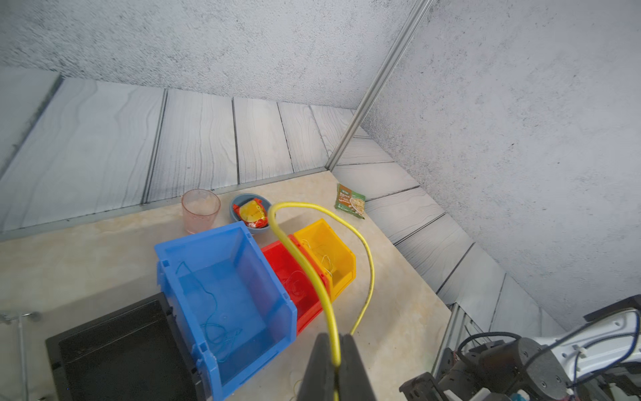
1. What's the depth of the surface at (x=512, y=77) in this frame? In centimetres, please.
58.9 cm
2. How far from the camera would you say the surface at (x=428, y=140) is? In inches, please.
29.6 in
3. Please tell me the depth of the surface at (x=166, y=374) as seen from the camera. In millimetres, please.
349 mm
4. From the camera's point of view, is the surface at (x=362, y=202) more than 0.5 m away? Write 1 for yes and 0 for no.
1
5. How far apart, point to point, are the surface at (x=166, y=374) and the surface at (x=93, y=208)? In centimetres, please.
31.1 cm
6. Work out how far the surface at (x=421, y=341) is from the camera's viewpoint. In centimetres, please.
64.9 cm
